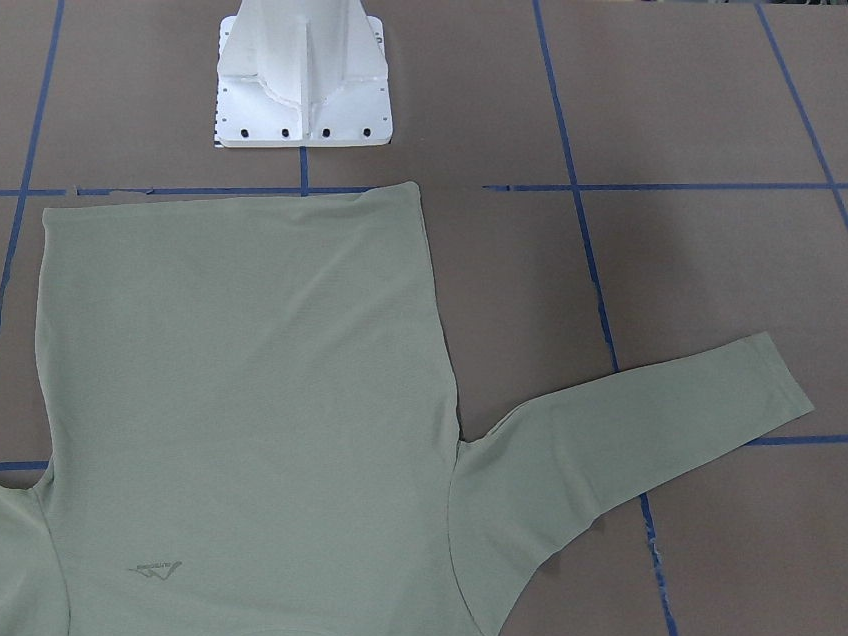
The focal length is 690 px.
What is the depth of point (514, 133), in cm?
106.4
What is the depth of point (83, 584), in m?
0.75
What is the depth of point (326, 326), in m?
0.91
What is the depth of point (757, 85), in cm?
113.1
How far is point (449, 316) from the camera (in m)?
0.92
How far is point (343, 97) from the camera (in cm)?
106.0
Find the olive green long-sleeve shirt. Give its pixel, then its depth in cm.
(260, 477), 81.6 cm
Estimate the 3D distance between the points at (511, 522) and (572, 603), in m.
0.11
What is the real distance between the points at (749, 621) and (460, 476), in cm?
35.9
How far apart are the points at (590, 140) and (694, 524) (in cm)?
59.1
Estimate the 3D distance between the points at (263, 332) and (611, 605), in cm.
52.7
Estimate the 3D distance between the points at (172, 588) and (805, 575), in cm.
72.6
